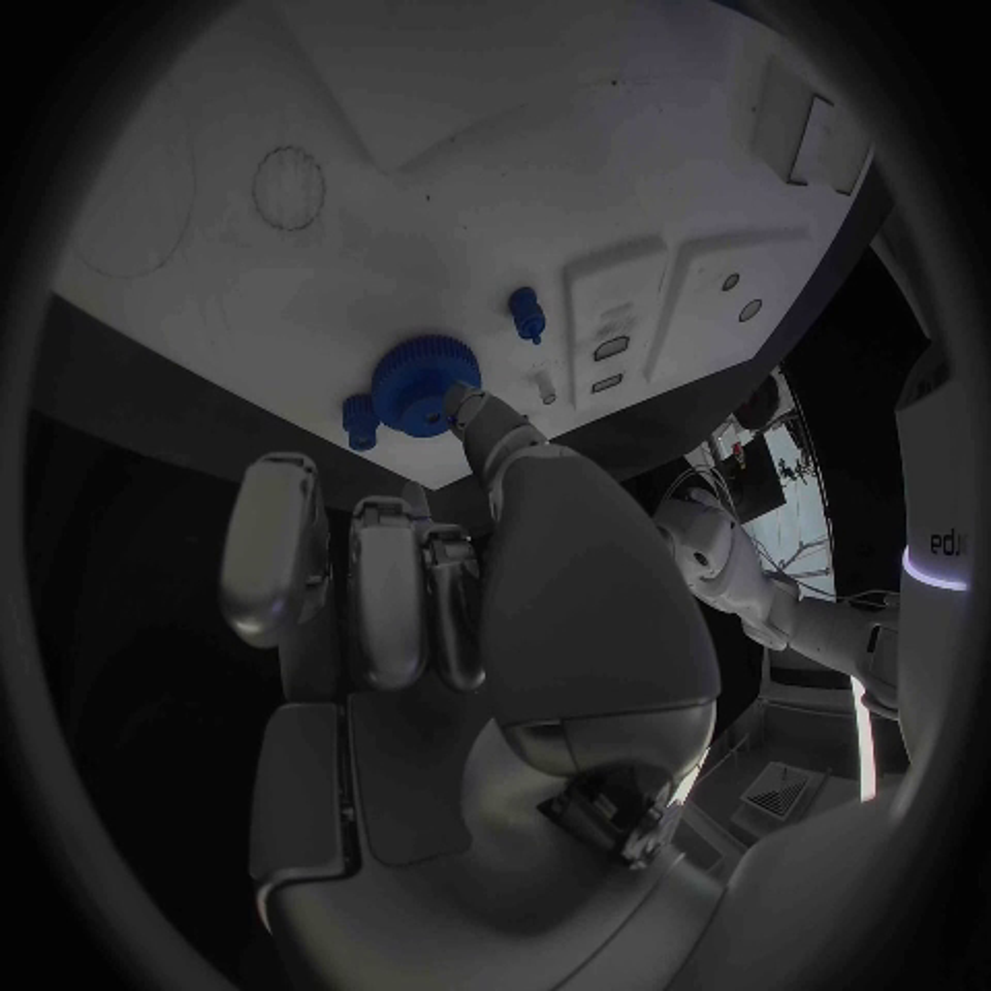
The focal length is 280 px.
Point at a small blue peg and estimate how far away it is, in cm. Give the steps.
Position in the image: (527, 314)
Opposite edges: (518, 290), (538, 344)
Size in pixels = √((538 - 518)² + (344 - 290)²) = 58 px
Physical size ≈ 2.2 cm
Depth = focal length · physical size / size in pixels = 280 · 2.2 / 58 = 10.6 cm
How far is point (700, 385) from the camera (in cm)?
24.8
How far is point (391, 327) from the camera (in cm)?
10.9
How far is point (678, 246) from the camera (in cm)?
9.5
